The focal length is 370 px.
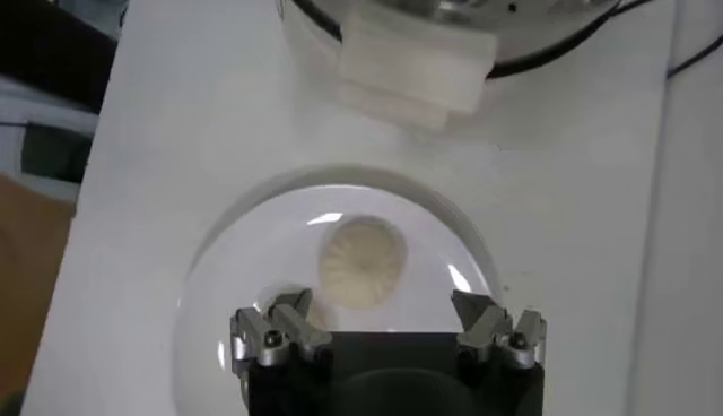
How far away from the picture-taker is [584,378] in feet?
1.20

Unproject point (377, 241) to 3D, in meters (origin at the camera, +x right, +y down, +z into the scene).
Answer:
(0.011, 0.030, 0.346)

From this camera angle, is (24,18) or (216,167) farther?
(24,18)

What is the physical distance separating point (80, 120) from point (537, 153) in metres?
0.93

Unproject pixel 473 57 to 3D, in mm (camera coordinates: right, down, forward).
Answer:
(66, -92, 223)

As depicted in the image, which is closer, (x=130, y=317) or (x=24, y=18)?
(x=130, y=317)

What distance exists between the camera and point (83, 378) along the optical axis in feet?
1.11

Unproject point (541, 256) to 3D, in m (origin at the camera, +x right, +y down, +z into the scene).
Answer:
(0.176, 0.046, 0.369)

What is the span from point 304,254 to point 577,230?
0.904 ft

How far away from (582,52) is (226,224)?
404 millimetres

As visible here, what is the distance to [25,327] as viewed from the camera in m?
0.85

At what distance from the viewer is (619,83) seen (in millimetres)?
387

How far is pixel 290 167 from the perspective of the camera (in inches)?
14.17

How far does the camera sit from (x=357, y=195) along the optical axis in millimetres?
334

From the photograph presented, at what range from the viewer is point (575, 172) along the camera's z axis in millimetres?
378

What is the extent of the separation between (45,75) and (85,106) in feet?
0.40

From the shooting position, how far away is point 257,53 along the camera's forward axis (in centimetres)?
36.6

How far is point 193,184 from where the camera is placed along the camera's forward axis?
35.4 centimetres

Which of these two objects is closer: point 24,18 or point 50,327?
point 50,327

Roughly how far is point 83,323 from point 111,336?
0.094 ft

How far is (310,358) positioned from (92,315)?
310mm
